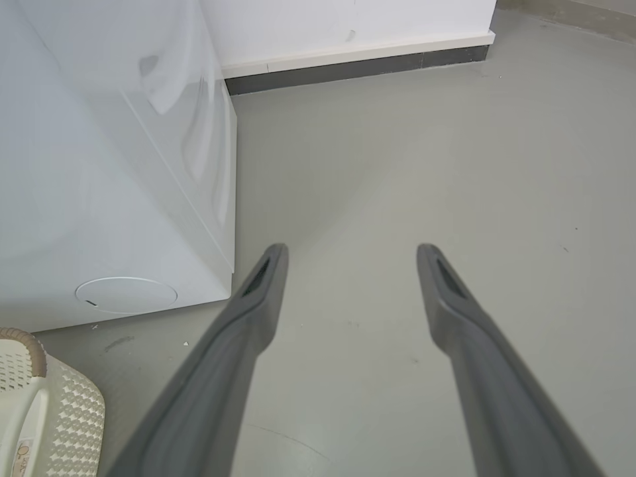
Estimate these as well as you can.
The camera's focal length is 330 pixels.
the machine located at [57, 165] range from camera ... 10.2 inches
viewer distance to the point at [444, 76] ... 31.7 inches
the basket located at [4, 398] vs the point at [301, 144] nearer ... The basket located at [4, 398]
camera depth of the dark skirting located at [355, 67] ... 32.2 inches
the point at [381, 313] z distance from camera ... 18.8 inches
